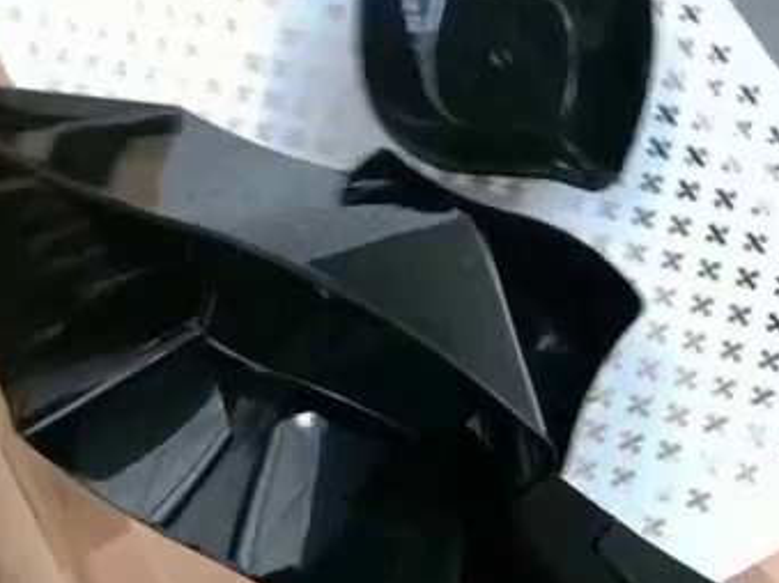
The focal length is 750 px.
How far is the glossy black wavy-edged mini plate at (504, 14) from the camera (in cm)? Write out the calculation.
Physical size ≈ 8.3 cm
Edge pixels: (359, 51), (651, 51)
Size in pixels = 651 − 359 = 292 px
Depth = focal length × physical size / size in pixels = 750 × 8.3 / 292 = 21.3 cm
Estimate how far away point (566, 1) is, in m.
0.209
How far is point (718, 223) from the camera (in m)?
0.224
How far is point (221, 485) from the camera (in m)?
0.113
